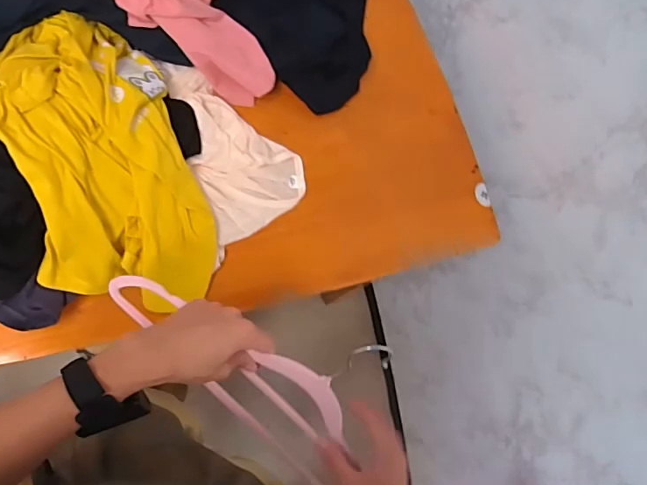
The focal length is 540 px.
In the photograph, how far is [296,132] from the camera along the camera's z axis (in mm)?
817

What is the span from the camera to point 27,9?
0.615 metres

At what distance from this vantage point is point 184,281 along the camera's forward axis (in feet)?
2.242

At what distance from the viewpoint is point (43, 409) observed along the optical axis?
1.167 feet

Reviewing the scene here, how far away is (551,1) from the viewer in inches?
28.86

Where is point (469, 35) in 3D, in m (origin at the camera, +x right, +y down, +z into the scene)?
(0.294, -0.379, 0.937)

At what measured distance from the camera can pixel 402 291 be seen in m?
1.429

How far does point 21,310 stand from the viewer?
1.958 feet

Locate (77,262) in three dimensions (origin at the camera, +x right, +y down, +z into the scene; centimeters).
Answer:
(-28.8, 2.3, 58.6)

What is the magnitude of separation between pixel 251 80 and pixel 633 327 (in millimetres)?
687

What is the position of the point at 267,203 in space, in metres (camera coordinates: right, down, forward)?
(-0.079, -0.055, 0.766)

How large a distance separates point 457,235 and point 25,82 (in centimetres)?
70.0

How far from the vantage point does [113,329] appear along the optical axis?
2.245ft

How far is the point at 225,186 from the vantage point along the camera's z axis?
750mm
